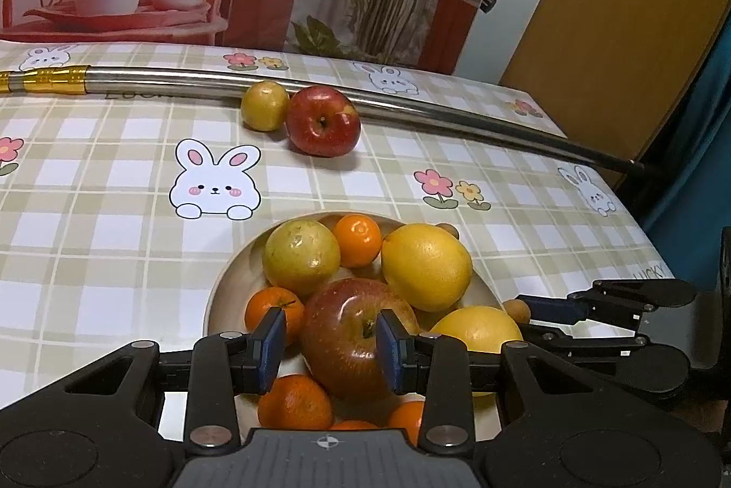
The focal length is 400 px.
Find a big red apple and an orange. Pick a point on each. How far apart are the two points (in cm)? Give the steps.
Big red apple: pixel (323, 124), depth ≈ 33.0 cm
Orange: pixel (358, 235), depth ≈ 23.9 cm
Gap across the image ≈ 9.2 cm
Depth gap = 33.0 − 23.9 = 9.1 cm
Distance = √(gap across the image² + depth gap²) = √(9.2² + 9.1²) = 12.9 cm
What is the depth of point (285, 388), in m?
0.176
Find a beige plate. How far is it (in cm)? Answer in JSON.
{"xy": [242, 277], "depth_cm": 23.5}
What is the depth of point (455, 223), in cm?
34.1
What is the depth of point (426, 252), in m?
0.226
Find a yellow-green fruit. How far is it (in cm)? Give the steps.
Pixel: (427, 265)
Edges: (388, 235), (462, 295)
Span in pixels = √((462 − 388)² + (295 − 235)²) = 95 px
Actual span ≈ 5.8 cm
Depth = focal length × actual span / span in pixels = 400 × 5.8 / 95 = 24.4 cm
